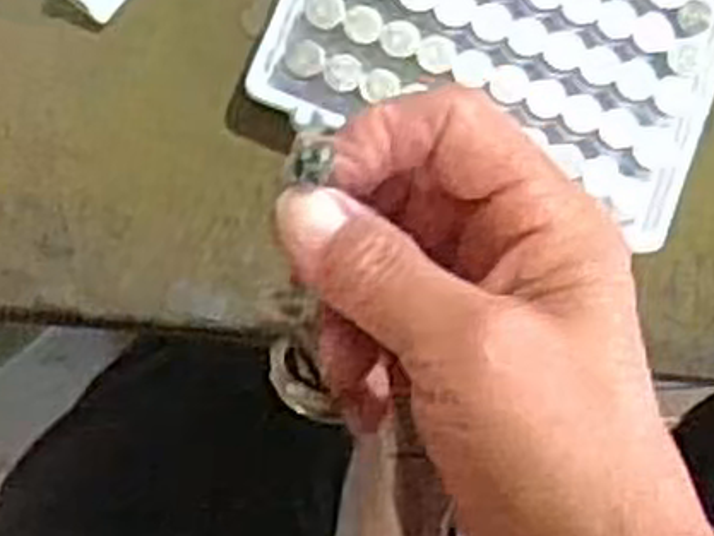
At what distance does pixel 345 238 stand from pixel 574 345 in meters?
0.056

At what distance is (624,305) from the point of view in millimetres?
279

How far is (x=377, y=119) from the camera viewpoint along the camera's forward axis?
11.54 inches

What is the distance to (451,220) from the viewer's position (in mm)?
304

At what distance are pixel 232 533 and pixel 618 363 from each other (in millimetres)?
343

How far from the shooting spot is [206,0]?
37.8 centimetres

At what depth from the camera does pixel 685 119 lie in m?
0.374

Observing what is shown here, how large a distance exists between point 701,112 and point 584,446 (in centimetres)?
15.2

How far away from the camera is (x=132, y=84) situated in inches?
14.61

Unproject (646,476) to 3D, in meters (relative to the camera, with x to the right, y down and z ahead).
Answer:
(0.061, 0.044, 0.266)

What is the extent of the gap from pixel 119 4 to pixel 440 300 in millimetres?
162

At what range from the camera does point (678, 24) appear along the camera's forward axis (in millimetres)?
377

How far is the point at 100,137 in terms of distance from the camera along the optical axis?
1.207 feet

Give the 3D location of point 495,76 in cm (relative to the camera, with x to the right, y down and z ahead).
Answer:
(4.0, -5.6, 37.0)

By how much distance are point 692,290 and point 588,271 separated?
0.116 m

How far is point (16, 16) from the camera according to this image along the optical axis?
36.9 cm

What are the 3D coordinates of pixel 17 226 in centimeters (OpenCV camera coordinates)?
(-9.8, -1.2, 36.2)

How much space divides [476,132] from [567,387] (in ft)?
0.211
